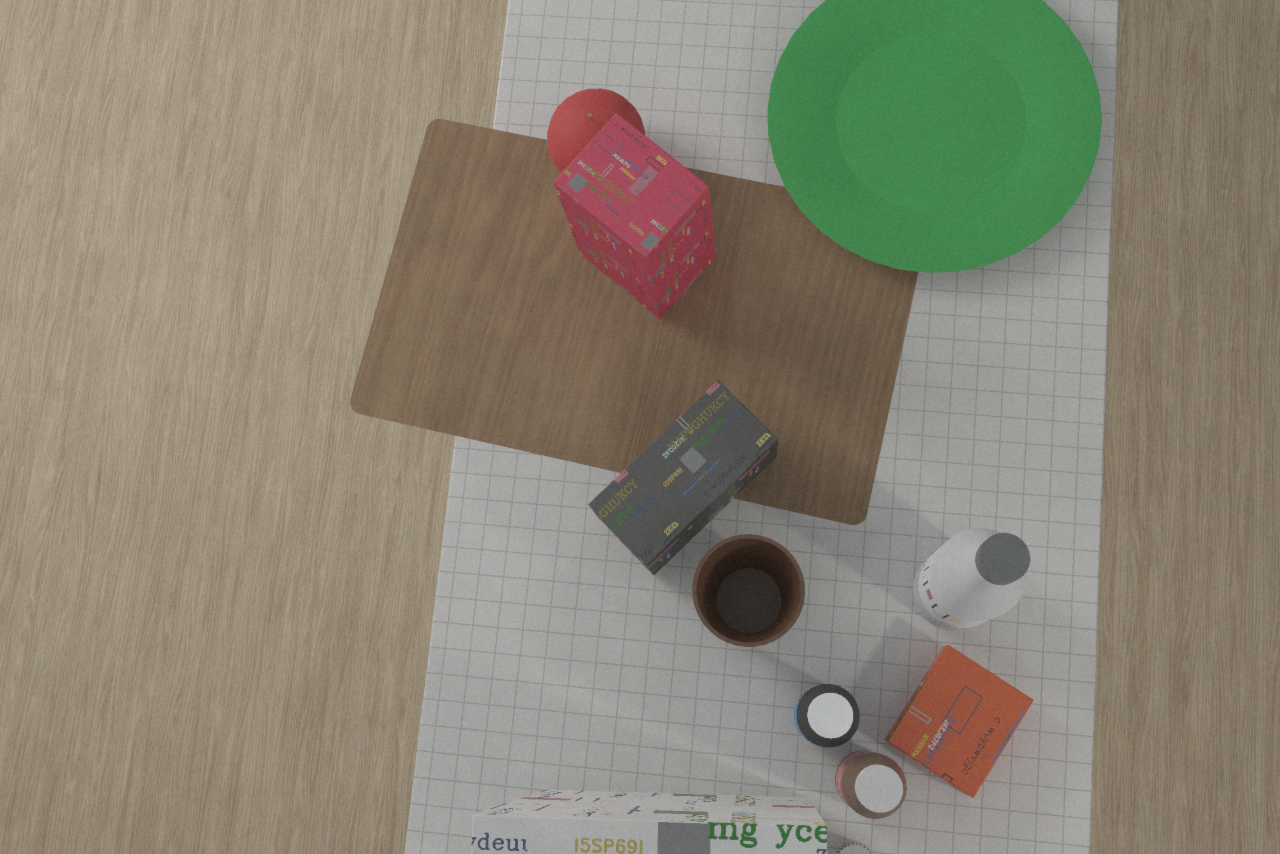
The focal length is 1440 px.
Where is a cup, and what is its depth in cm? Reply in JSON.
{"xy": [748, 590], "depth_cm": 109.7}
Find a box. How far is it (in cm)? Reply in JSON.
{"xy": [959, 720], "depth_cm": 104.2}
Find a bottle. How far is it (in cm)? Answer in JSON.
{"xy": [827, 715], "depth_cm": 97.0}
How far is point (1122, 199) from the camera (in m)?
1.76
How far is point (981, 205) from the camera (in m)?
1.14
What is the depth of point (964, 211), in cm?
114.1
